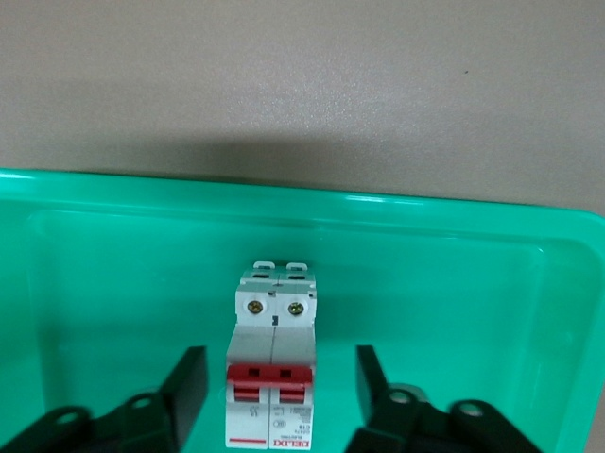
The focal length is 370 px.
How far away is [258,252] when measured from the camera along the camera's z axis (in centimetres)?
19.8

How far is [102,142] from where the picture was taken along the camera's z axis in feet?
0.601

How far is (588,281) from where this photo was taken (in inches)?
7.11

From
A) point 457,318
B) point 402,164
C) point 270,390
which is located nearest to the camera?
point 270,390

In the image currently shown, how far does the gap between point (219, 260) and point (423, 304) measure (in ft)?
0.380

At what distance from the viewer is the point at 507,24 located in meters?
0.173

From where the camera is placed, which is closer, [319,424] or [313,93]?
[313,93]

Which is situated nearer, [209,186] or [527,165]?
[209,186]

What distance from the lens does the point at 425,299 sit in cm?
20.5

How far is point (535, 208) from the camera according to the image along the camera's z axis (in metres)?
0.173

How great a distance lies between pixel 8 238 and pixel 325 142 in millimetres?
170

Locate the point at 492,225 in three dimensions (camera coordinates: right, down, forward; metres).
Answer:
(0.090, -0.001, 0.174)

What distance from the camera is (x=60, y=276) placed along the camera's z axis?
0.200 meters

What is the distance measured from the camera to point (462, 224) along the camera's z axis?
17.4cm

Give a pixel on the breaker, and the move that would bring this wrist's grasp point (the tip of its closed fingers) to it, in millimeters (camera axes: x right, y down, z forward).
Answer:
(272,382), offset (-1, -1, -26)

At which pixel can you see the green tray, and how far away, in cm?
(454, 217), 17.3 cm

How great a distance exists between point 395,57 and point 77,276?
204mm

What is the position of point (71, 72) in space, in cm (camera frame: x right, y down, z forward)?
(-11.3, -7.6, 17.5)

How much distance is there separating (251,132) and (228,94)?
2.1 cm
